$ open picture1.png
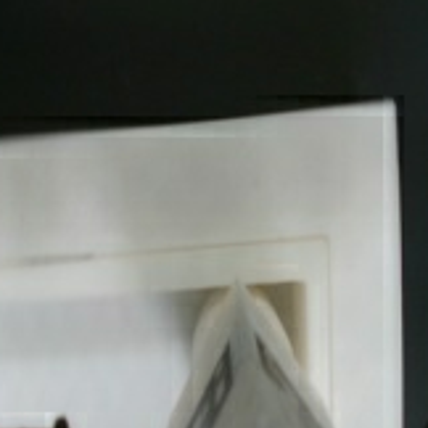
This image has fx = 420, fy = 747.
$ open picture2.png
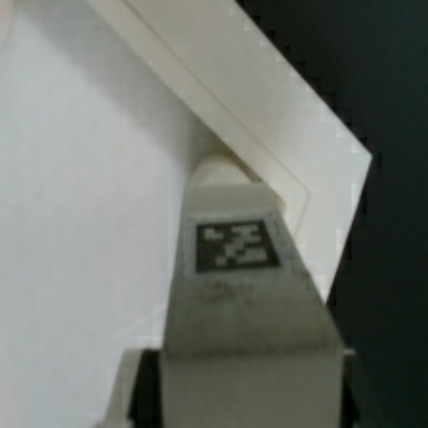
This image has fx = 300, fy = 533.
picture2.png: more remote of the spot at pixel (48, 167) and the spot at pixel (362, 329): The spot at pixel (362, 329)
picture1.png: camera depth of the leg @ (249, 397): 6.2cm
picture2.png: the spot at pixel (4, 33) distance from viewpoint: 12.3cm
